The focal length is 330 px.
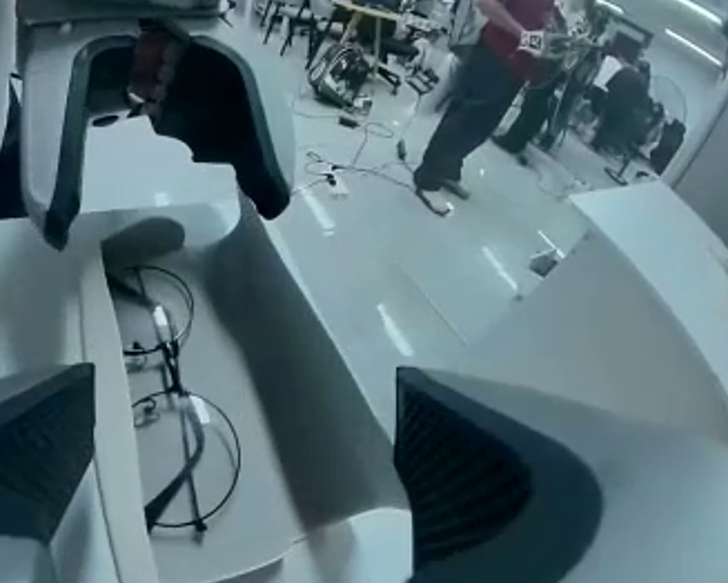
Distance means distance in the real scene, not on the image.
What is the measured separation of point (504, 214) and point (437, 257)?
83.8 cm

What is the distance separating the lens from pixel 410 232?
5.375ft

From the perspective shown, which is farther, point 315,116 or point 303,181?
point 315,116

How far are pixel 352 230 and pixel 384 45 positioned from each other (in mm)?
2237

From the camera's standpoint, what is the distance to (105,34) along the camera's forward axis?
78mm

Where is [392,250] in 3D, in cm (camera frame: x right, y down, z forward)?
(12.8, -17.5, 150.6)

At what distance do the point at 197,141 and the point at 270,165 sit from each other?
7.4 cm

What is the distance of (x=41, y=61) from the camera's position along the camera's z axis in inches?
2.44

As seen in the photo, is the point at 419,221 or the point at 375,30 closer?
the point at 419,221

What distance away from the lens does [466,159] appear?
250.5cm

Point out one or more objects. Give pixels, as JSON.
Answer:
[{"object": "case", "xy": [266, 377]}, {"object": "glasses", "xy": [165, 423]}]

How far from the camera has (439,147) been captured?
1.67 m

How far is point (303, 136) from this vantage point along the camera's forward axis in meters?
1.84

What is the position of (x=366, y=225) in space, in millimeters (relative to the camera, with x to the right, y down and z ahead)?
(17, -293, 1538)

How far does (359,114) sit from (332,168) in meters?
0.94

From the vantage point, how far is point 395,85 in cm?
315.3

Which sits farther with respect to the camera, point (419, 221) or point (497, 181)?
point (497, 181)

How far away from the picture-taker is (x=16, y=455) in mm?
43
